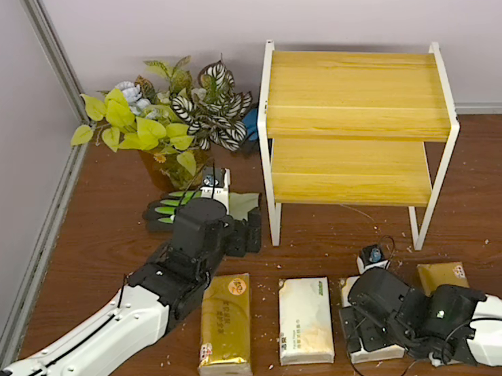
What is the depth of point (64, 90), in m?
1.184
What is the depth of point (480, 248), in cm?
99.0
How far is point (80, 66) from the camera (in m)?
1.179
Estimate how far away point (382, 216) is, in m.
1.039
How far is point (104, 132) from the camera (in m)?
0.915
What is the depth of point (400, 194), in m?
0.880
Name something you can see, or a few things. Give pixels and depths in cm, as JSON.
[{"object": "artificial green leafy plant", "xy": [172, 108], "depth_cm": 84.8}]
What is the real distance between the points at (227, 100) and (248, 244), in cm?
28.3
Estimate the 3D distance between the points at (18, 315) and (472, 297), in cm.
85.5
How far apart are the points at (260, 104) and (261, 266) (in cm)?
37.4
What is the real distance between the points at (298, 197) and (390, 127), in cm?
22.3
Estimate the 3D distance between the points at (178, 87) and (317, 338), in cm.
54.6
